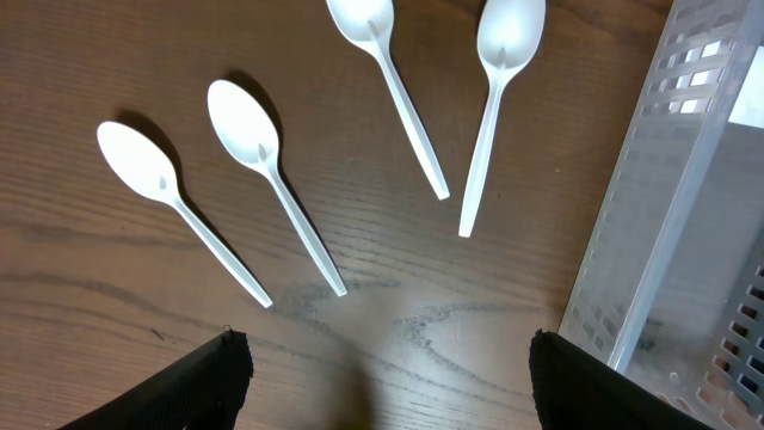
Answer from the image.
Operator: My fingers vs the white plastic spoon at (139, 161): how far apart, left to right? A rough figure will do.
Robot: Left: 17 cm
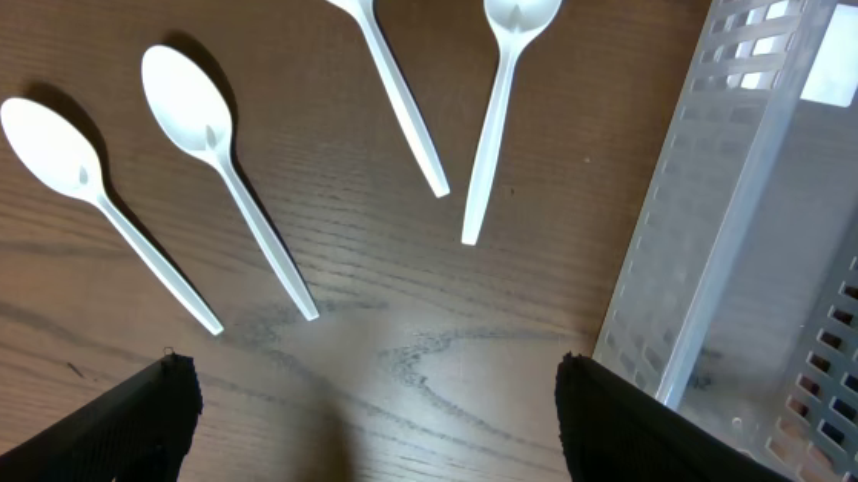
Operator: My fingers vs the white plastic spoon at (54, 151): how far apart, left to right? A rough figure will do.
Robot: Left: 17 cm
